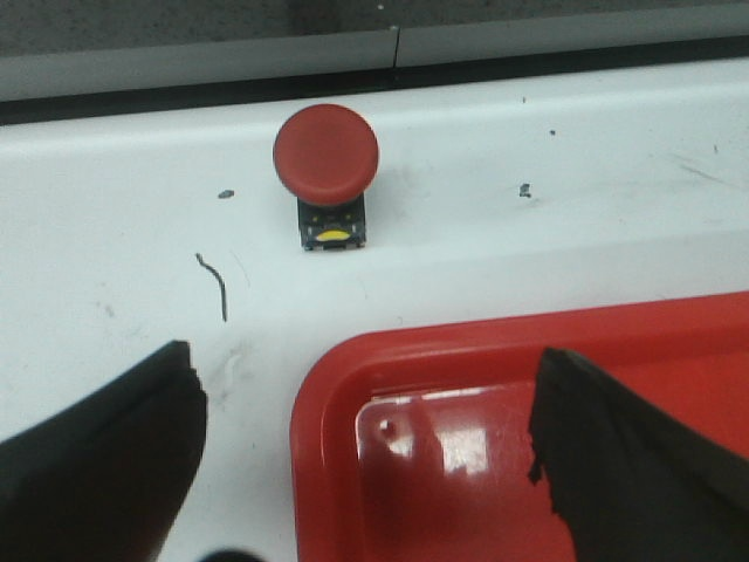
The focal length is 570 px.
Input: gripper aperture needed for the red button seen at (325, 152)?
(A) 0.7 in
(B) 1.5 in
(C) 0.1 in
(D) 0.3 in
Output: (B) 1.5 in
